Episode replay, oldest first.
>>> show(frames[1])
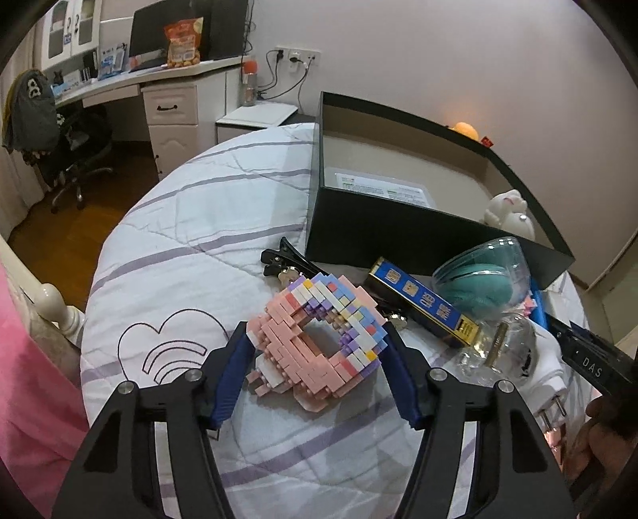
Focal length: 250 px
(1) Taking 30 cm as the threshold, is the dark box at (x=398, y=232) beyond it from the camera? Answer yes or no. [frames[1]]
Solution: No
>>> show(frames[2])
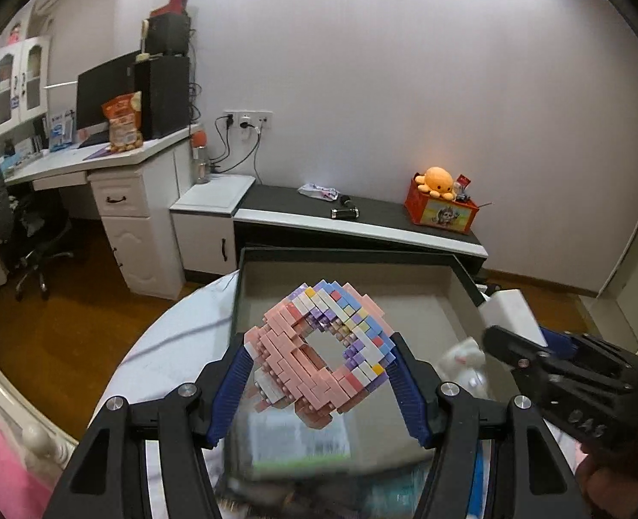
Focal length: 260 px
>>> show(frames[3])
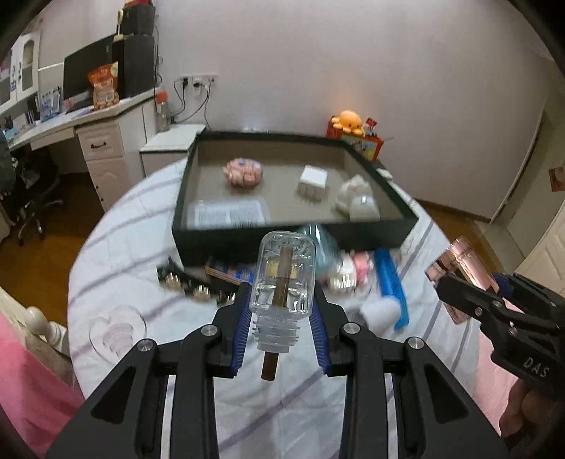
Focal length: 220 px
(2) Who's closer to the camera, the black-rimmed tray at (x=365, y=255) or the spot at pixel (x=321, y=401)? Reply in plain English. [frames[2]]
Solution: Comparing how far the black-rimmed tray at (x=365, y=255) and the spot at pixel (x=321, y=401) are from the camera, the nearer is the spot at pixel (x=321, y=401).
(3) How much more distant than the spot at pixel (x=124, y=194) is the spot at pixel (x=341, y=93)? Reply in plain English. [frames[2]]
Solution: Behind the spot at pixel (x=124, y=194), at a greater camera distance, sits the spot at pixel (x=341, y=93), by 25.7 cm.
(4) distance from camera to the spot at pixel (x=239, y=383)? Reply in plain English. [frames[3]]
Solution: The distance between the camera and the spot at pixel (x=239, y=383) comes out to 13.6 cm.
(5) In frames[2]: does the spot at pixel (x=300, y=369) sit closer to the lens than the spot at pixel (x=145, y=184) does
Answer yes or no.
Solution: Yes
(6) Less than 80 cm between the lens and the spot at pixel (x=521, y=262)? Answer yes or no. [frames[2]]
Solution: No
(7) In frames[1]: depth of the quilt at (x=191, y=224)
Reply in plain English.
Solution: Along the camera's viewing axis, the quilt at (x=191, y=224) is 15.5 cm out.
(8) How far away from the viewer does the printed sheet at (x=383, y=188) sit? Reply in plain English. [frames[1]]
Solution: The printed sheet at (x=383, y=188) has a depth from the camera of 16.5 cm.
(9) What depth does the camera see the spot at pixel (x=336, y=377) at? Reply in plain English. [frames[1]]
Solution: The distance between the camera and the spot at pixel (x=336, y=377) comes out to 8.7 cm.
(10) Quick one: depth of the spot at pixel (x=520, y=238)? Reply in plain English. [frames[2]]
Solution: The estimated depth of the spot at pixel (x=520, y=238) from the camera is 142.0 cm.
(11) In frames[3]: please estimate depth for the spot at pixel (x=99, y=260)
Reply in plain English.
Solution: The distance between the lens and the spot at pixel (x=99, y=260) is 18.5 cm.
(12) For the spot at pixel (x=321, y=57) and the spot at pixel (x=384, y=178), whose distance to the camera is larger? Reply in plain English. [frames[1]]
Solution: Given the spot at pixel (x=321, y=57) and the spot at pixel (x=384, y=178), the farther one from the lens is the spot at pixel (x=321, y=57).
